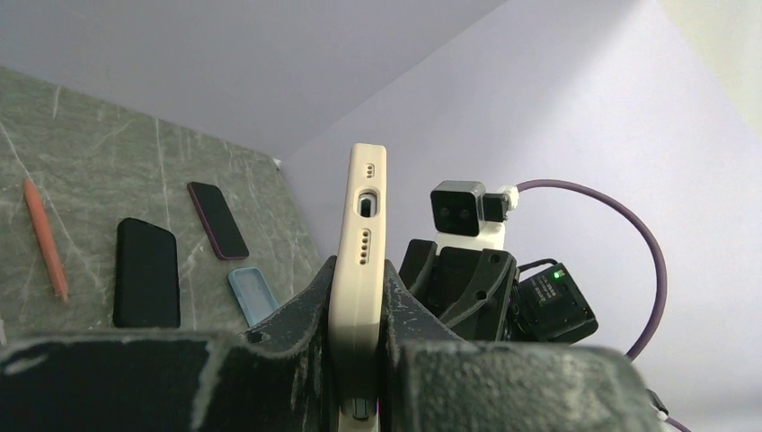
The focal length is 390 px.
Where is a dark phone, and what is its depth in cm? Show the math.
Location: (146, 292)
Endpoints: (116, 272), (177, 272)
Span in the image = 177 - 116 = 61 px
True span ≈ 7.3 cm
Depth = focal length * true span / span in the image = 390 * 7.3 / 61 = 46.7 cm
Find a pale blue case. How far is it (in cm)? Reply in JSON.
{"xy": [247, 281], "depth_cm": 63.9}
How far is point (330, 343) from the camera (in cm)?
9.1
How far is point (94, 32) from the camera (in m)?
0.486
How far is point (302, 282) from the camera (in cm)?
78.6
